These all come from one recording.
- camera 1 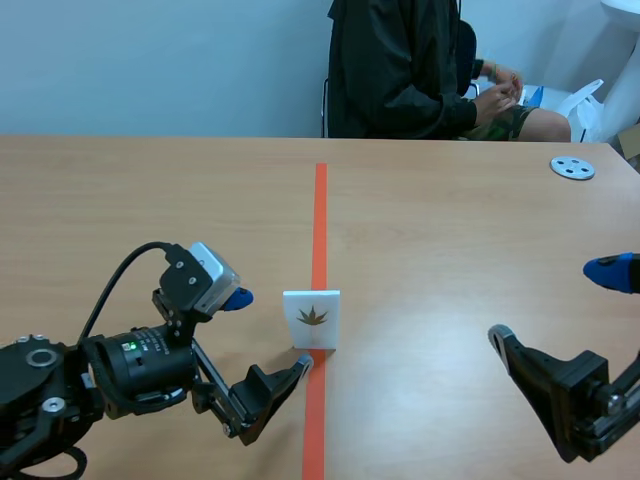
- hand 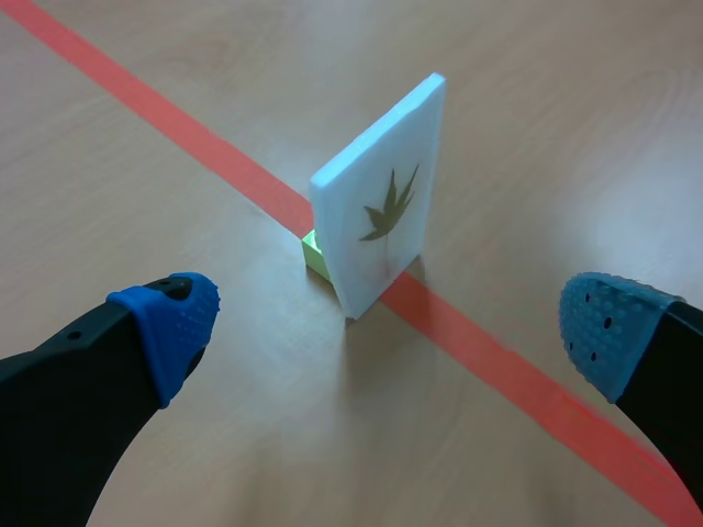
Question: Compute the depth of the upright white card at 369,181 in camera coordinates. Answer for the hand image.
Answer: 12.6 centimetres

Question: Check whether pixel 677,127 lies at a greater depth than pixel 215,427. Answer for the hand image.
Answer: Yes

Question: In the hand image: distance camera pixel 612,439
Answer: 16.1 centimetres

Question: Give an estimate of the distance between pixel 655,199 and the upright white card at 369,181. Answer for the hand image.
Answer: 17.0 centimetres

